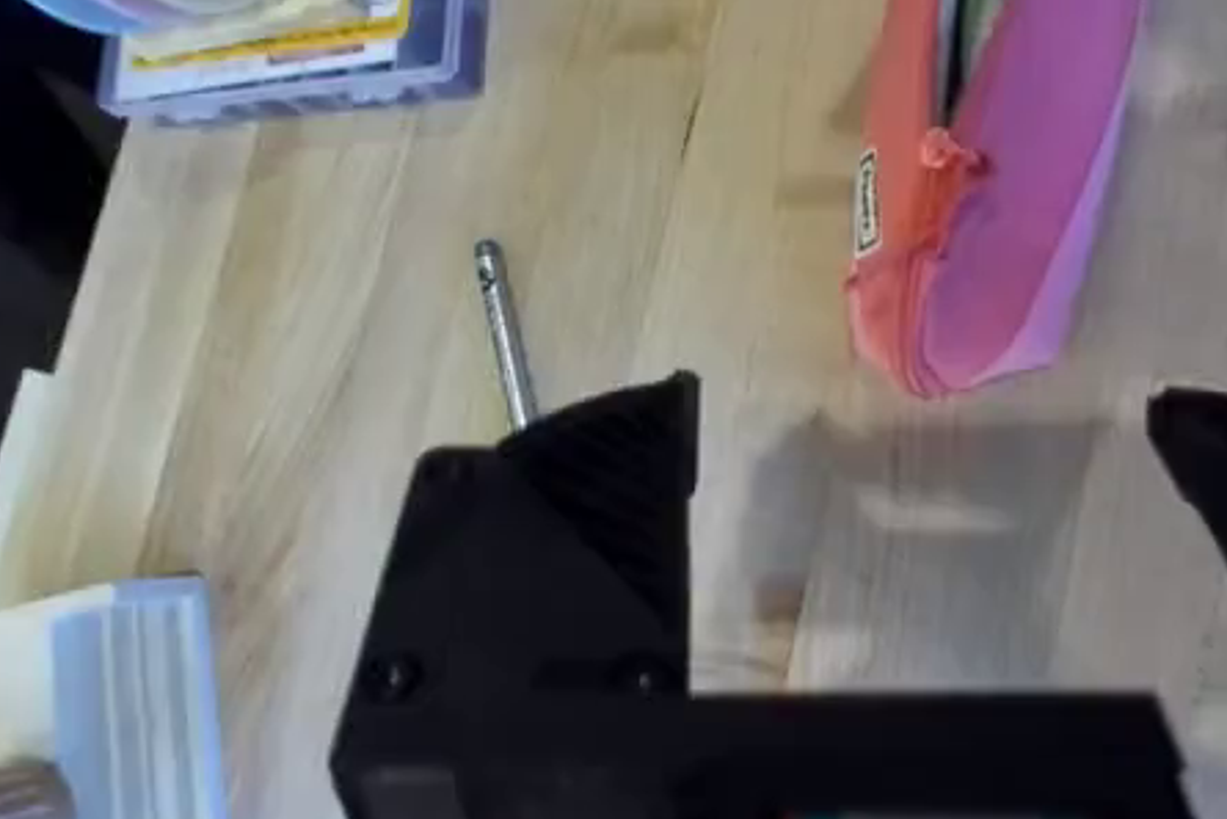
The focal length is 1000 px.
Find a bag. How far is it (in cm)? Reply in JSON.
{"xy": [977, 197], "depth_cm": 31.0}
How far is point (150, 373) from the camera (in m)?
0.50
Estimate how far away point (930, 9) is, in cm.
32.0
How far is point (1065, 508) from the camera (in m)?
0.36
